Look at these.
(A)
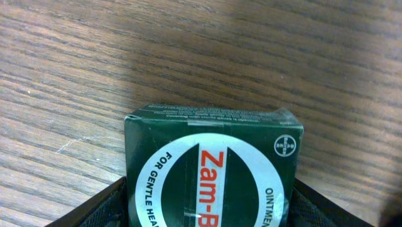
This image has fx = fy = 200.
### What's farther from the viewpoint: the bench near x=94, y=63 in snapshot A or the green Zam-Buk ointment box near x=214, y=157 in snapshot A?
the bench

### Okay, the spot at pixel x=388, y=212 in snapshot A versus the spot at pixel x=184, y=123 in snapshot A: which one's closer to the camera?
the spot at pixel x=184, y=123 in snapshot A

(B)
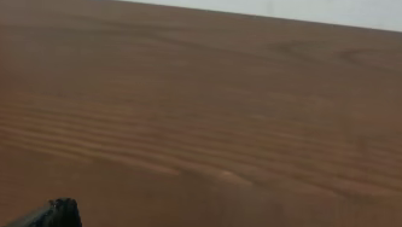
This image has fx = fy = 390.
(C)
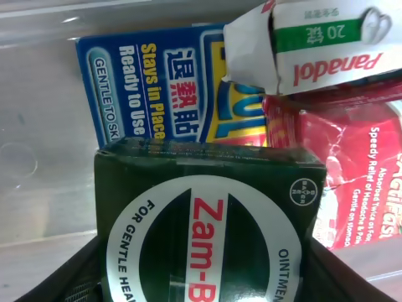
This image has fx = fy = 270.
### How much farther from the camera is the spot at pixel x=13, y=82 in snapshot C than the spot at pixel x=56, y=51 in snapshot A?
34 mm

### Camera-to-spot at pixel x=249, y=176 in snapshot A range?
71 mm

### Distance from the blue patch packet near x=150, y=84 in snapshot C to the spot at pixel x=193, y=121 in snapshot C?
24 mm

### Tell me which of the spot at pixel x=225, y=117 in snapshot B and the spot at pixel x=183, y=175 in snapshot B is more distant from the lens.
the spot at pixel x=225, y=117 in snapshot B

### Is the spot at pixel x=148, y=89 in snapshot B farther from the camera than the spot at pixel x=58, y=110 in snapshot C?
yes

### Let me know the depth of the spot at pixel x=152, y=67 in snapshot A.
95 mm

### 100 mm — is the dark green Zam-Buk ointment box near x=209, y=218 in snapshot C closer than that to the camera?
yes

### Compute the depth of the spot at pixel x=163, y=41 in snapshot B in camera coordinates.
535 mm

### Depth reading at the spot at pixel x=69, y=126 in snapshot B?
393 mm

